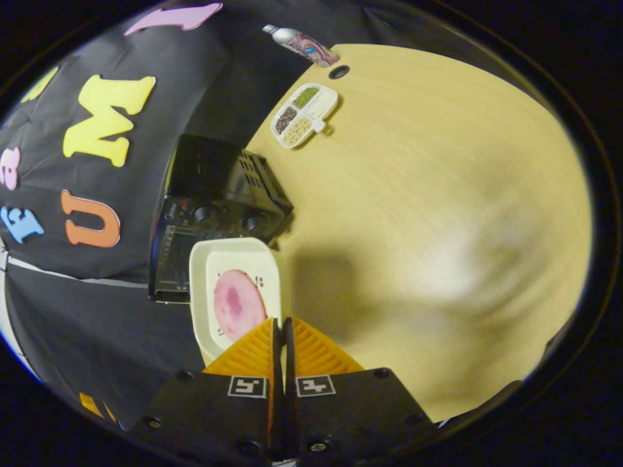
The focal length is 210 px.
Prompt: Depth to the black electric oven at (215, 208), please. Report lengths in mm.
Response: 240 mm.

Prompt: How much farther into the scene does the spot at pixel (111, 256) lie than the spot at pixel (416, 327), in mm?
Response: 450 mm.

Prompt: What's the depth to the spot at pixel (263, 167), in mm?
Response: 378 mm.

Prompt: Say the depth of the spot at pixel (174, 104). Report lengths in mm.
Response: 378 mm.

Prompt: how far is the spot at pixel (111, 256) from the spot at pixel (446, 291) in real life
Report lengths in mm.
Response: 1155 mm.

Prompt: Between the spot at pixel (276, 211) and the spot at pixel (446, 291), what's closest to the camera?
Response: The spot at pixel (446, 291).

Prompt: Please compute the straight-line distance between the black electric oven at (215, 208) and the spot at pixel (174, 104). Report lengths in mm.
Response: 477 mm.

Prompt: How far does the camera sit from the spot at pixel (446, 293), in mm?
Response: 163 mm.

